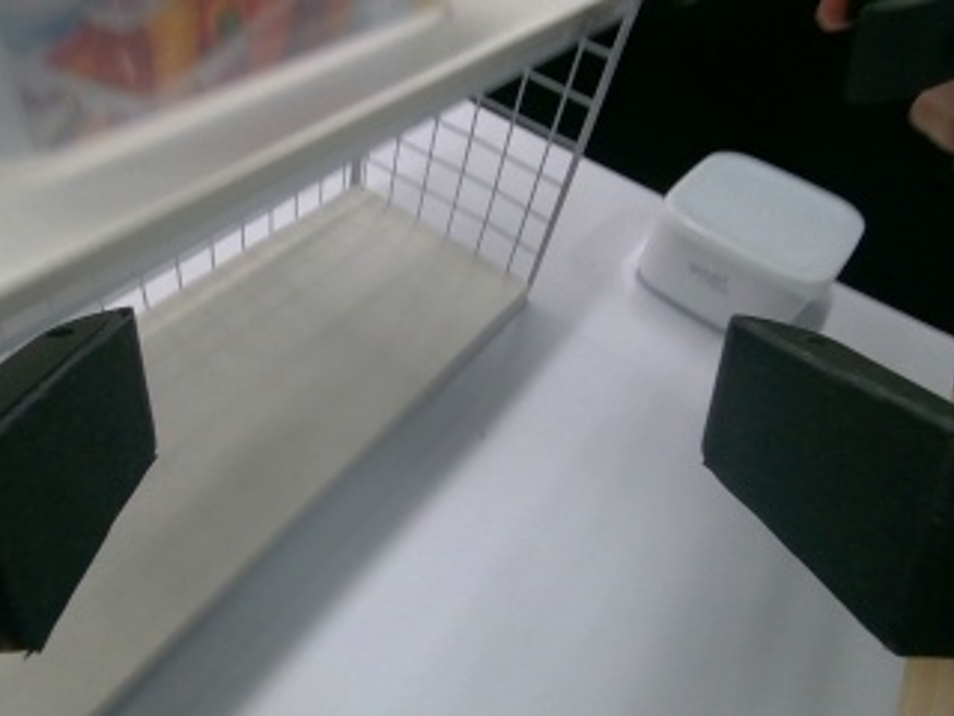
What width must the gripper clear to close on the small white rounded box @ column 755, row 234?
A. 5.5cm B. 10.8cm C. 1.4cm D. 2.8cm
B.
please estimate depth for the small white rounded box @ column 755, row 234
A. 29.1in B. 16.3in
B.
